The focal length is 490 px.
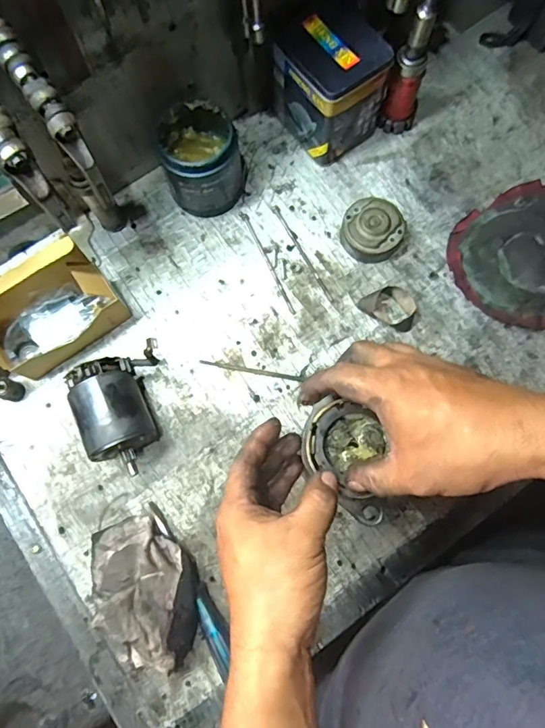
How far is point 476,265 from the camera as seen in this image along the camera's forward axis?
59.7 cm

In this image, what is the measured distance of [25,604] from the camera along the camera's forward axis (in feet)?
1.812

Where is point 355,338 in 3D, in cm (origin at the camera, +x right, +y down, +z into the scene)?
(9.9, -3.0, 58.7)

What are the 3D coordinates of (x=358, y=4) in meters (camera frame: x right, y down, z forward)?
(0.094, -0.394, 0.539)

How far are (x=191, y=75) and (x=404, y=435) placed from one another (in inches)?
18.65

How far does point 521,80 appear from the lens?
661mm

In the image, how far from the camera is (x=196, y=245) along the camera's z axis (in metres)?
0.618

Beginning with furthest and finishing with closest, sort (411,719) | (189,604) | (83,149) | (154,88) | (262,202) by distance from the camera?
(262,202)
(154,88)
(189,604)
(83,149)
(411,719)

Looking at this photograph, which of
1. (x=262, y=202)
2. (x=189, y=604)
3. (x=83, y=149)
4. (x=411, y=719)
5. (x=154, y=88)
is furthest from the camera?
(x=262, y=202)

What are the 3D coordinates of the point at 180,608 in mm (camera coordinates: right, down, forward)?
(-91, 240, 484)

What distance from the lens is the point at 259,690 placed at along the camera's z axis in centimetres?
29.4

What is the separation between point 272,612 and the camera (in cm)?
30.6

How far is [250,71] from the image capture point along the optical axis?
0.587 metres

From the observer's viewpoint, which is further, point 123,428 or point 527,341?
point 527,341

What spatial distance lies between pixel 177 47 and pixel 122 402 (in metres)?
0.371

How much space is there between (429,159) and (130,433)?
50.4 centimetres

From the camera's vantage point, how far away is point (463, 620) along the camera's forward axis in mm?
318

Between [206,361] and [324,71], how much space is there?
0.342 metres

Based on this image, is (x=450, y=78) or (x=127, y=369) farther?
(x=450, y=78)

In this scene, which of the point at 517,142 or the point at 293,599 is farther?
the point at 517,142

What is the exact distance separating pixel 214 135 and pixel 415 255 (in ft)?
0.940

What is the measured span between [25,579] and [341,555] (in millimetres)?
359

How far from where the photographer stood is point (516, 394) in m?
0.296
